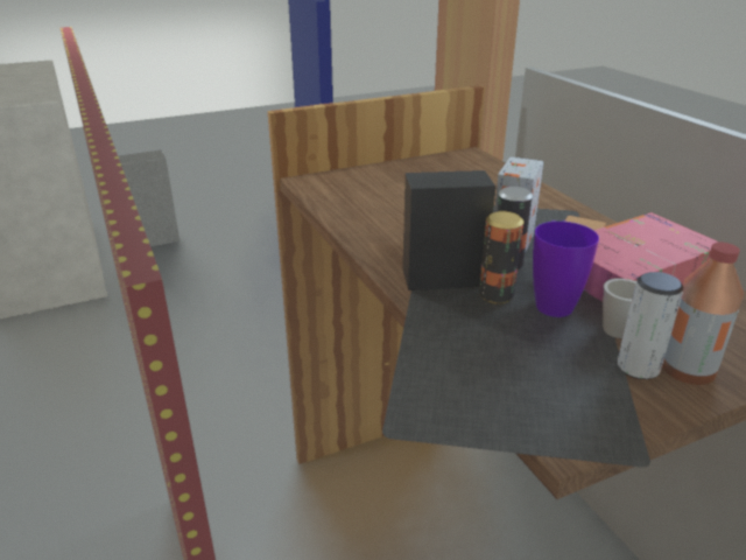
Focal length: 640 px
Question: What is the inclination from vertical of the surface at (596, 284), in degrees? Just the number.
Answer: 0

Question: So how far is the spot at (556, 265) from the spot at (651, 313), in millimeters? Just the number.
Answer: 156

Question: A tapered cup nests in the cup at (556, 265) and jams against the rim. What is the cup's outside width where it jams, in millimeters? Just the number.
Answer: 87

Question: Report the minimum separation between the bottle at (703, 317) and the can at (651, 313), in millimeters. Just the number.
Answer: 6

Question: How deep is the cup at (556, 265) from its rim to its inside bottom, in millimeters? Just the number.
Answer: 118

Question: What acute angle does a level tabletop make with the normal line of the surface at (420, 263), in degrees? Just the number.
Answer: 0

